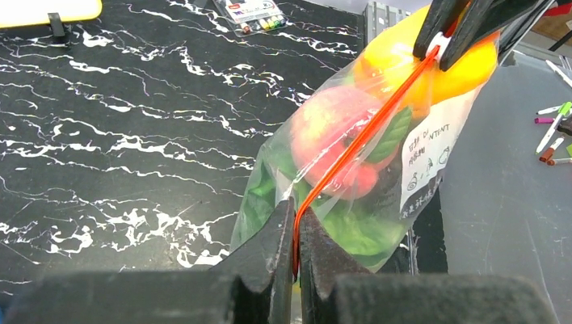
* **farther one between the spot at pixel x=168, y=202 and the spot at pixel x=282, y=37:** spot at pixel x=282, y=37
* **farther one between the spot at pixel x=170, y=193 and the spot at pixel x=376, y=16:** spot at pixel x=376, y=16
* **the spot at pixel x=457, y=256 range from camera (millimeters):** 476
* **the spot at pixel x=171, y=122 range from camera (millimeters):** 483
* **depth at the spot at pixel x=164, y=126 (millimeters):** 478
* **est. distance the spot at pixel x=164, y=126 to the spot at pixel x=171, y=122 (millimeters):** 11
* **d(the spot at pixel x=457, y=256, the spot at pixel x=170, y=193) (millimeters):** 396
